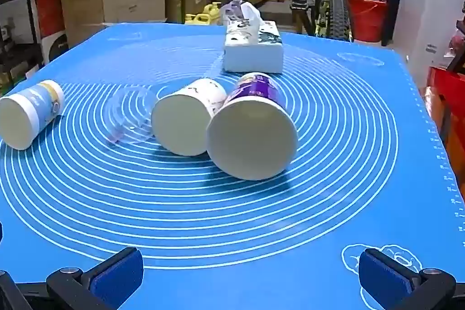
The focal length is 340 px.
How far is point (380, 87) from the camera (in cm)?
49.9
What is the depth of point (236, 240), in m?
0.263
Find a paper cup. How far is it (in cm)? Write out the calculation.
Position in the image: (250, 135)
Opposite edges: (221, 107), (293, 156)
Size in pixels = √((293 − 221)² + (156 − 107)²) = 87 px
Physical size ≈ 7.6 cm
Distance = focal length × physical size / size in pixels = 340 × 7.6 / 87 = 29.7 cm
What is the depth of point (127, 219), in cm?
27.2
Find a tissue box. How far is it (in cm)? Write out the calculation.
Position in the image: (245, 54)
Opposite edges: (224, 47), (282, 47)
Size in pixels = 282 − 224 = 58 px
Physical size ≈ 8.5 cm
Distance = focal length × physical size / size in pixels = 340 × 8.5 / 58 = 49.8 cm
